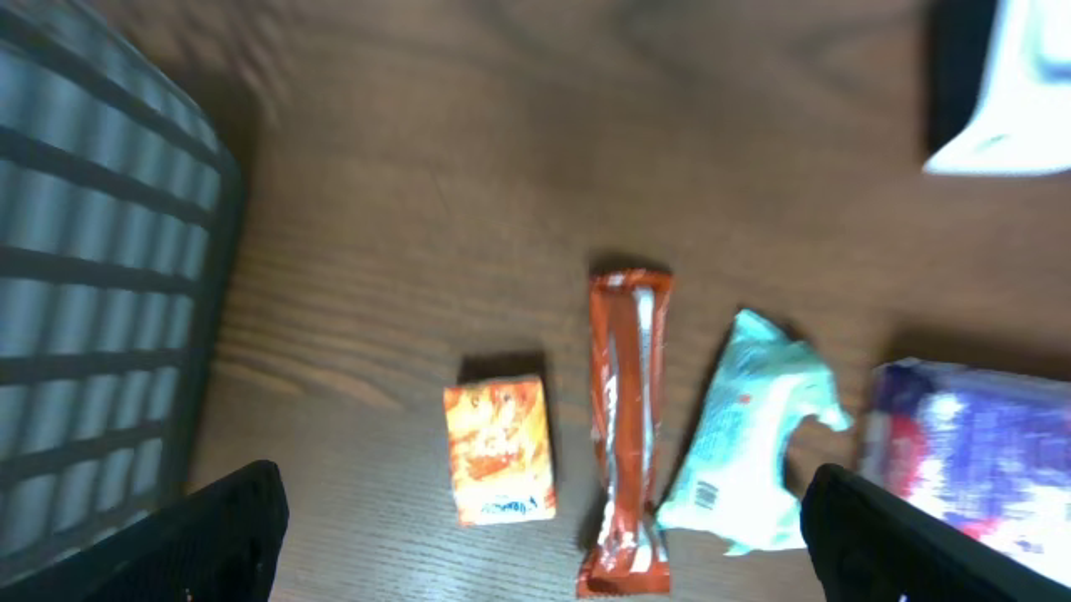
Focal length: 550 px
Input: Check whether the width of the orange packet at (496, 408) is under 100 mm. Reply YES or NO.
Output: YES
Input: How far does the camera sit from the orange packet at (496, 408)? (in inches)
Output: 11.2 in
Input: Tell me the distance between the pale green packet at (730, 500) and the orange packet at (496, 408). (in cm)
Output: 12.7 cm
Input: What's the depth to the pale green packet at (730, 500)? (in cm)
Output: 27.2 cm
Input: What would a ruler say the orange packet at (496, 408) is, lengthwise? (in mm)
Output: 72 mm
